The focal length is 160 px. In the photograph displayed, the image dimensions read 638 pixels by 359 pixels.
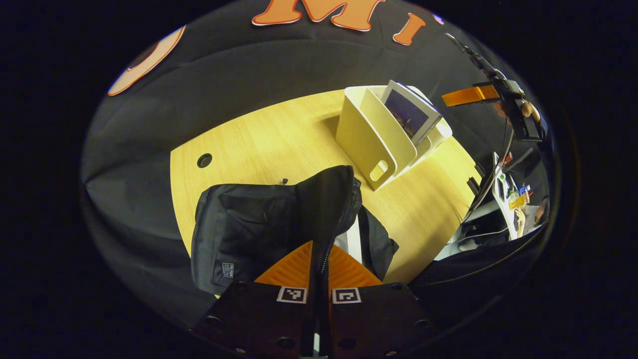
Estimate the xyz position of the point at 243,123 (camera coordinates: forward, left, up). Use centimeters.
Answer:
(47.1, 25.6, 23.8)

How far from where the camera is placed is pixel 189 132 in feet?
1.243

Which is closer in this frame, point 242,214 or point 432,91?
point 242,214

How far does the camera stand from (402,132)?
12.78 inches

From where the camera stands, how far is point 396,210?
1.293 feet

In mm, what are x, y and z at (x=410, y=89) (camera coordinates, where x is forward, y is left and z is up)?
(281, -232, 269)

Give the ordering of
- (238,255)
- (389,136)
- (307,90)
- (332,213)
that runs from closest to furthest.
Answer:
(332,213), (238,255), (389,136), (307,90)

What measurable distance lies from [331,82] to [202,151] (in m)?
0.562

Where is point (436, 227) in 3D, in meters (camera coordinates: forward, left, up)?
(0.378, -0.371, -0.153)

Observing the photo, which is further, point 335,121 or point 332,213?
point 335,121

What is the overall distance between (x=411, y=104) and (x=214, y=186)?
0.512m

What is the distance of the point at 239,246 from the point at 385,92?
1.842 ft

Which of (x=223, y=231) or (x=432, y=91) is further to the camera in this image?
(x=432, y=91)

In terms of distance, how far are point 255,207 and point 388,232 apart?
32.7cm

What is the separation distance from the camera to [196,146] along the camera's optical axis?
1.374 feet

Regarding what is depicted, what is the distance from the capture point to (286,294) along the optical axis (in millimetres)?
62

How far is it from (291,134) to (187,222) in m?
0.428

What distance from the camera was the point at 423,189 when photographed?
0.430 m

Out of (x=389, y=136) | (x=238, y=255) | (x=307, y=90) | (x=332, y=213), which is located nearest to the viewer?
(x=332, y=213)

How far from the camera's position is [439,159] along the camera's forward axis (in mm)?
494

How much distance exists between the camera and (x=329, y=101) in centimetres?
55.3

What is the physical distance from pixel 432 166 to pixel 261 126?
0.624 meters

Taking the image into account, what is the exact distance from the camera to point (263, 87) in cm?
39.8
